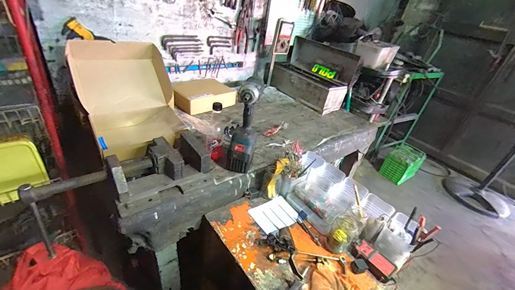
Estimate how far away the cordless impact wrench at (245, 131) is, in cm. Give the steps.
Edge pixels: (253, 75), (238, 172)
Actual size parallel to the image plane ≈ 31.8 cm
Size in the image = √((253 − 238)² + (172 − 75)²) = 98 px
Focal length ≈ 240 px
Distance = focal length × actual size ÷ size in the image = 240 × 31.8 ÷ 98 = 77.9 cm
